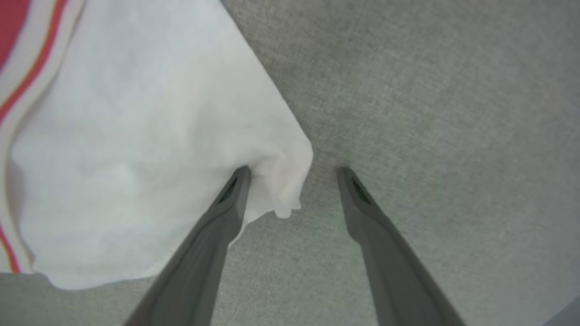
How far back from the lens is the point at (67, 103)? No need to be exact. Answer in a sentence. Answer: The estimated depth of the point at (67, 103) from the camera is 9 cm.
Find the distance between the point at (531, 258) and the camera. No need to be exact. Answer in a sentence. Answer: The point at (531, 258) has a depth from the camera of 14 cm.
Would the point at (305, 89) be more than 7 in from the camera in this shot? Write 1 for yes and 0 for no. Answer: 0
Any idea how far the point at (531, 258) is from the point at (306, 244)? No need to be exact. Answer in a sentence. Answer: The direct distance between the point at (531, 258) and the point at (306, 244) works out to 16 cm.
